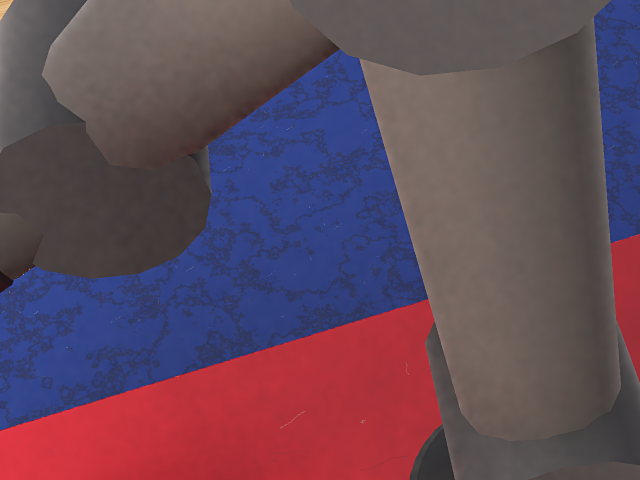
Question: how about pixel (137, 132), is it farther than 89 cm from the camera
Answer: No.

Question: I want to know how far pixel (344, 93) is from the camera. No need to be exact.
Answer: 214 cm.

Question: Determine the distance from pixel (634, 93) to pixel (539, 344). No need to be exact.
Answer: 180 cm.

Question: Check which of pixel (497, 416) and pixel (145, 359) is farther from the camera.
Answer: Pixel (145, 359).

Question: Estimate, in the real 3D scene, the distance from pixel (344, 93) to pixel (497, 416). No need to be exact.
Answer: 172 cm.

